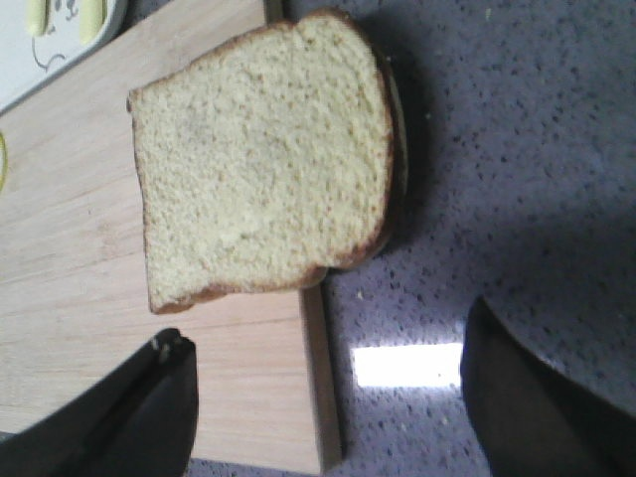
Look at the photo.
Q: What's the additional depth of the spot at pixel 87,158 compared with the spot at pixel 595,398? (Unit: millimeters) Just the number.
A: 235
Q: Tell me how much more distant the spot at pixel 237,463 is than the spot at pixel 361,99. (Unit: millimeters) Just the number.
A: 48
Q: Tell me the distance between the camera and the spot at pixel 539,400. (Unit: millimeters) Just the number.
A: 82
